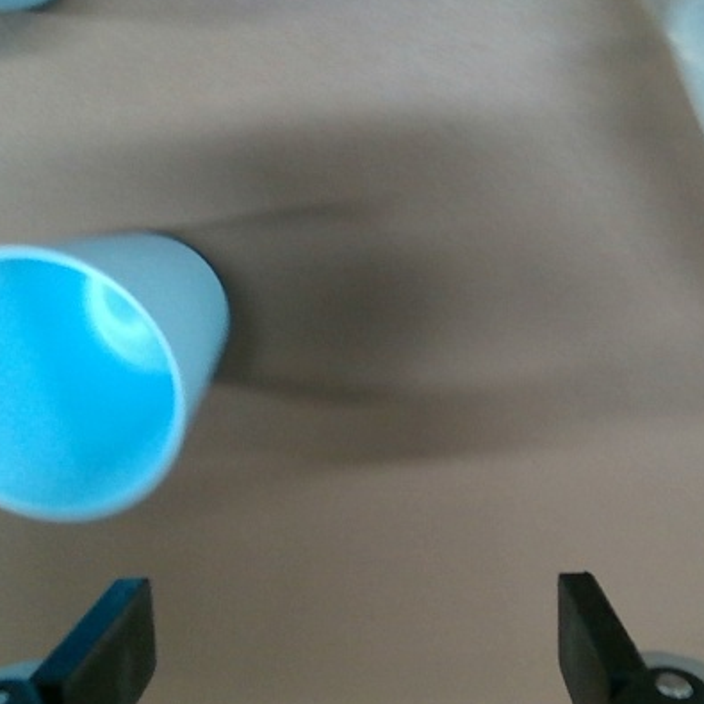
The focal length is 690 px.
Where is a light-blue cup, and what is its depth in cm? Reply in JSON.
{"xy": [56, 366], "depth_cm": 24.1}
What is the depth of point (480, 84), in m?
0.235
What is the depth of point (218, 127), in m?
0.242
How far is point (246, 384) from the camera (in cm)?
27.2
